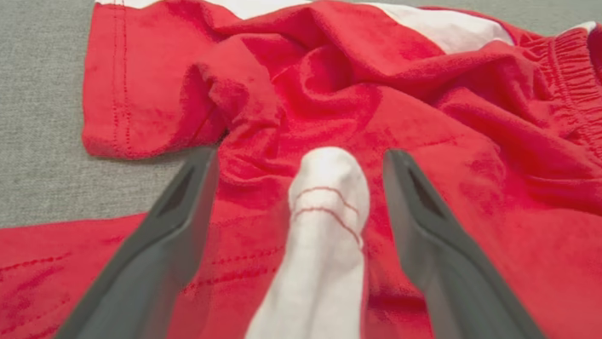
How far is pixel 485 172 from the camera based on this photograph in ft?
0.499

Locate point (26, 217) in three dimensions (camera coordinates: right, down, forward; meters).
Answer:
(-0.099, 0.017, 0.147)

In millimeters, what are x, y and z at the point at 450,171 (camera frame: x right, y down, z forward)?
(52, 0, 145)

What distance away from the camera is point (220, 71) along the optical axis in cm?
15.3

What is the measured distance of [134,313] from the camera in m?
0.066

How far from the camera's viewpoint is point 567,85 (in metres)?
0.203

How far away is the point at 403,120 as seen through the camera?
16.5 centimetres

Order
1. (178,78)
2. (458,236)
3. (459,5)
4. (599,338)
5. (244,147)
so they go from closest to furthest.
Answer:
(458,236), (599,338), (244,147), (178,78), (459,5)

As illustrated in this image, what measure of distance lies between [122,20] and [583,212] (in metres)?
0.243

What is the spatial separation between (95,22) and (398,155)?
201mm

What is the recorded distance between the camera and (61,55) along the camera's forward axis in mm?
211

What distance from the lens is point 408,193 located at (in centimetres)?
8.8

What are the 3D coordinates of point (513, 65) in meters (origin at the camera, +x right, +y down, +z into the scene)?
(0.093, -0.046, 0.180)

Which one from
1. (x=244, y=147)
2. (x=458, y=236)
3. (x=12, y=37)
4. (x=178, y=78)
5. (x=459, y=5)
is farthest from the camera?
(x=459, y=5)

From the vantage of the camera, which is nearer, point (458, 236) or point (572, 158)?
point (458, 236)

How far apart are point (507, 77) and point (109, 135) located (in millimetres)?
170

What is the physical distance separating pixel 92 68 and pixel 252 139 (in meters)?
0.097

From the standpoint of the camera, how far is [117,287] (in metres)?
0.067

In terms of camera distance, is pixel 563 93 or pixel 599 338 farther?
pixel 563 93

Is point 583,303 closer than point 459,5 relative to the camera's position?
Yes

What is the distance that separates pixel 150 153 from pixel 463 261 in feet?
0.416

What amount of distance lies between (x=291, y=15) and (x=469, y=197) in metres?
0.117

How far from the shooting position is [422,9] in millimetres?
244
